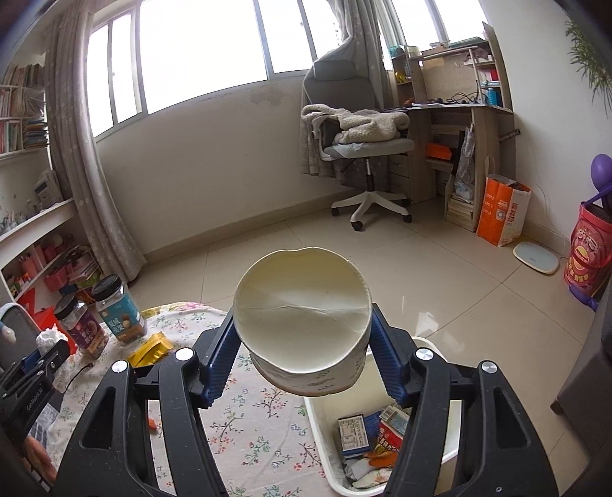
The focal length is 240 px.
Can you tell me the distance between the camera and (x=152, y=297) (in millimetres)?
1137

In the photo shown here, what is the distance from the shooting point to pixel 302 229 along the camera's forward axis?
153.3 cm

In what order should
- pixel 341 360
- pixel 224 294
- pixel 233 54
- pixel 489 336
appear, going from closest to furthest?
pixel 341 360
pixel 489 336
pixel 224 294
pixel 233 54

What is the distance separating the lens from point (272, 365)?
7.5cm

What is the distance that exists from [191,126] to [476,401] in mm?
1736

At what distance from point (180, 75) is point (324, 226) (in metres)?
1.512

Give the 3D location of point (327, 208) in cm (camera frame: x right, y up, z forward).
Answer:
(16.1, 31.4, 178.6)

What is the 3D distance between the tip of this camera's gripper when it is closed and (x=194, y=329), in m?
0.455

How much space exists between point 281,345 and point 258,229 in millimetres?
1646

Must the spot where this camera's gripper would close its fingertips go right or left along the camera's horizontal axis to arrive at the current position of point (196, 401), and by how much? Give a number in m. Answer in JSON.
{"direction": "left", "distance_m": 0.038}

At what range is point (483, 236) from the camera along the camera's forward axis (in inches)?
39.73

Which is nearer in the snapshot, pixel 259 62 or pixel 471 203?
pixel 471 203

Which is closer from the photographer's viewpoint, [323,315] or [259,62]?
[323,315]

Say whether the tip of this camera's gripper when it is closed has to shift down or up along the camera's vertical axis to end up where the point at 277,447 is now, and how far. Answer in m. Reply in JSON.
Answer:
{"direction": "down", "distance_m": 0.224}

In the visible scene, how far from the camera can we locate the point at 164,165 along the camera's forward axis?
132.9cm

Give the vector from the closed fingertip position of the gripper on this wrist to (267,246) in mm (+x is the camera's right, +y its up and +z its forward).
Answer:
(-235, 61, 1294)

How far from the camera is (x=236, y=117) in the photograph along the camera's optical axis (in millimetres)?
1370

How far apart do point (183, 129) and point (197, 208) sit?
1.897ft

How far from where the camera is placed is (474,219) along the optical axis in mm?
1065

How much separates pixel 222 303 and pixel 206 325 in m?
0.526

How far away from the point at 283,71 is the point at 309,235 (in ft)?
3.960

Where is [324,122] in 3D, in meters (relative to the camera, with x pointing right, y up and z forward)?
(0.112, 0.775, 1.291)

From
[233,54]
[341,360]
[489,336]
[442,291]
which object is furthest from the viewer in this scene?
[233,54]

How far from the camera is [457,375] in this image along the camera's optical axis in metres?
0.064

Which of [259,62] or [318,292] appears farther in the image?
[259,62]

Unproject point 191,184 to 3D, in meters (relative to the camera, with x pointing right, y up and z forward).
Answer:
(-0.796, 0.456, 1.453)

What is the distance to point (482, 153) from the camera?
89.6 centimetres
